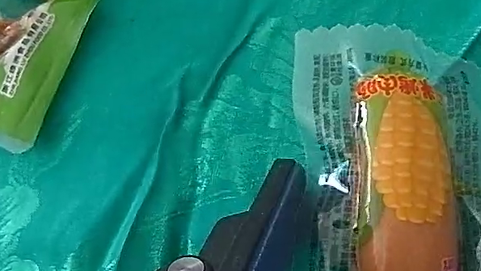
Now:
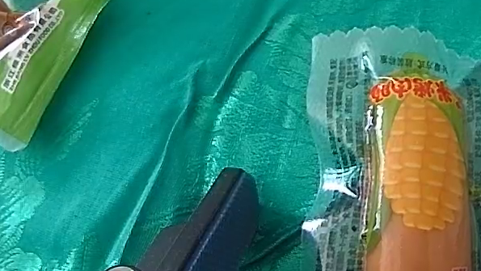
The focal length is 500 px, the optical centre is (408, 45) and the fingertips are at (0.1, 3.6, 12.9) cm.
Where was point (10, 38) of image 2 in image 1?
[4, 45]
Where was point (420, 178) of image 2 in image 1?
[410, 173]
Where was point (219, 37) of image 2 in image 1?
[203, 41]
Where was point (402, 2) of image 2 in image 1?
[379, 3]
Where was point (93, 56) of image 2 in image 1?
[82, 61]
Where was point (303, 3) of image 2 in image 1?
[283, 6]
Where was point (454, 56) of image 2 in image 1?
[432, 53]
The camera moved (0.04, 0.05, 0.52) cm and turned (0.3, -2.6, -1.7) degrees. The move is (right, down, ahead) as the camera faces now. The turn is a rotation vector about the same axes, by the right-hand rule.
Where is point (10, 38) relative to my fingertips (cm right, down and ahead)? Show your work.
Same point in image 1: (4, 45)
Lens distortion: too large to triangulate
Depth by eye ≈ 13.8 cm
Right of the camera ≈ -14.4 cm
Down from the camera ≈ -0.3 cm
From the fingertips = (right, down, depth) − fingertips = (-14.4, -0.3, 13.8) − (0.1, 3.6, 12.9) = (-14.5, -3.9, 0.9) cm
Between the fingers? no
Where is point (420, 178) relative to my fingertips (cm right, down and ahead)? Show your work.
Same point in image 1: (410, 173)
Lens distortion: small
Corrected for the turn = (410, 173) rotated by (-0.3, 2.6, 1.7) degrees = (429, 176)
Parallax in x = 429 − 420 = 9 px, too small to triangulate
Depth by eye ≈ 10.2 cm
Right of the camera = (x − centre x) × depth ÷ focal length = (420 − 408) × 10.2 ÷ 500 = 0.2 cm
Down from the camera = (y − centre y) × depth ÷ focal length = (178 − 45) × 10.2 ÷ 500 = 2.7 cm
From the fingertips = (right, down, depth) − fingertips = (0.2, 2.7, 10.2) − (0.1, 3.6, 12.9) = (0.1, -0.9, -2.7) cm
Between the fingers? maybe
